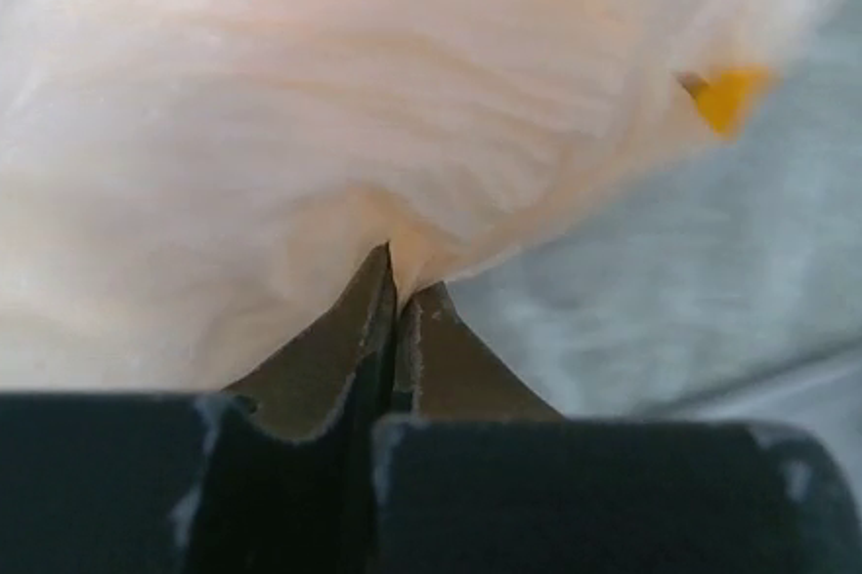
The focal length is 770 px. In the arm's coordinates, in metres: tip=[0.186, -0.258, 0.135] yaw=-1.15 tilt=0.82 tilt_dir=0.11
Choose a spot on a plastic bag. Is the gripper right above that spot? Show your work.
Plastic bag: pixel (219, 0)
Where the gripper would land: (313, 189)
Offset right in the image ≈ -0.030 m
Offset up in the image ≈ 0.063 m
Image right, in the arm's axes = (cos(yaw), sin(yaw)) = (cos(-1.15), sin(-1.15)) = (0.408, -0.913)
Image up, in the arm's axes = (-sin(yaw), cos(yaw)) = (0.913, 0.408)
Move = offset right × image right + offset up × image up = -0.030 × (0.408, -0.913) + 0.063 × (0.913, 0.408) = (0.045, 0.053) m
Target = tip + move = (0.186, -0.258) + (0.045, 0.053) = (0.231, -0.205) m
Length of the move = √(0.045² + 0.053²) = 0.070 m
Lined up (within 0.02 m)? 0.070 ≥ 0.02, so no
